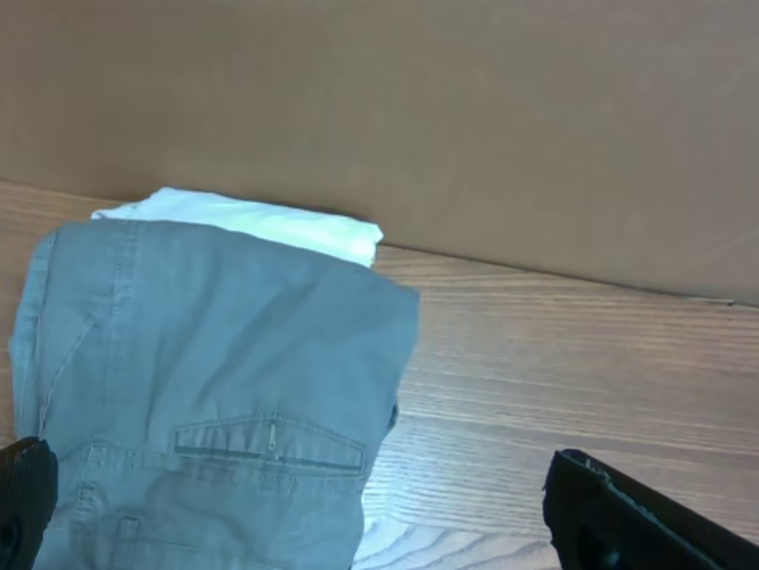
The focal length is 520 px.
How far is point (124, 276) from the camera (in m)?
0.351
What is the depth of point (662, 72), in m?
0.299
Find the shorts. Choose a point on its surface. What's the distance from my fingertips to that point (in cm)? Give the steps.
Where the fingertips would meet: pixel (299, 468), depth: about 9.5 cm
Shorts: pixel (215, 379), depth: about 34.6 cm
Forward = object depth - fingertip depth = 34.6 - 9.5 = 25.1 cm
Right of the fingertips: about -5.9 cm
Down from the fingertips: about 3.0 cm
Straight-line distance = sqrt(forward^2 + right^2 + down^2) = sqrt(25.1^2 + (-5.9)^2 + 3.0^2) = 26.0 cm
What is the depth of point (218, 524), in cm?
33.0
